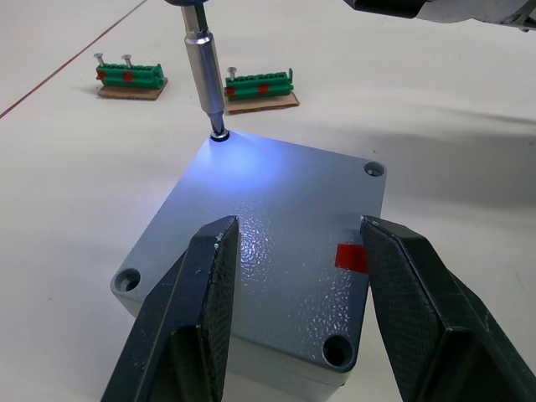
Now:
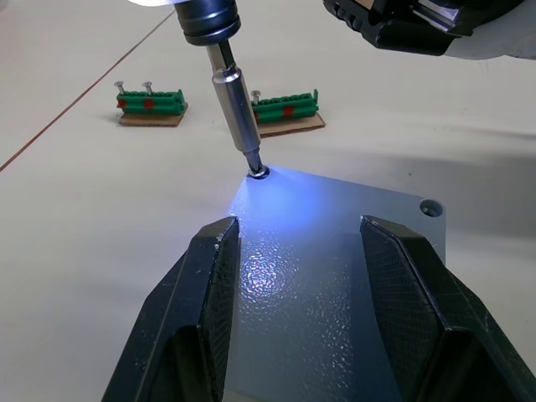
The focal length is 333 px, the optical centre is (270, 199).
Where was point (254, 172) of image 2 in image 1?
[216, 134]
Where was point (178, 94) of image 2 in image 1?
[157, 68]
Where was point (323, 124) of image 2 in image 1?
[297, 103]
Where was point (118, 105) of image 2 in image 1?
[98, 77]
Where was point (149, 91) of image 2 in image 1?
[128, 64]
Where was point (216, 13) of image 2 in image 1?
out of view
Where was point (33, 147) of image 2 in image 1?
[12, 116]
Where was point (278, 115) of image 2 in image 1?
[253, 91]
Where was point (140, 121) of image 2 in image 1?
[119, 93]
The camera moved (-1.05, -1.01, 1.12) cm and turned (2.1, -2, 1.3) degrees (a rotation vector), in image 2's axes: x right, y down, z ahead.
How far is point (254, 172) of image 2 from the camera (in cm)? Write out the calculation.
Match in image 1: (216, 134)
Lens distortion: small
Without the rotation = (216, 134) rotated by (-2.1, 2, -1.3) degrees = (227, 148)
Disparity in x = 227 − 254 = -27 px
Pixels from centre = 227 − 270 = -43 px
Depth = (focal length × move right − pixels from centre × move ahead) / disparity = (333 × (-1.05) − (-43) × 1.12) / (-27) = (-349.65 − (-48.16)) / (-27) = -301.49 / (-27) = 11.2 cm
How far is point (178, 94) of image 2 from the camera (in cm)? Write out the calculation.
Match in image 1: (157, 68)
Lens distortion: small
Without the rotation = (157, 68) rotated by (-2.1, 2, -1.3) degrees = (169, 86)
Disparity in x = 169 − 178 = -9 px, too small to triangulate
Depth ≈ 23.2 cm
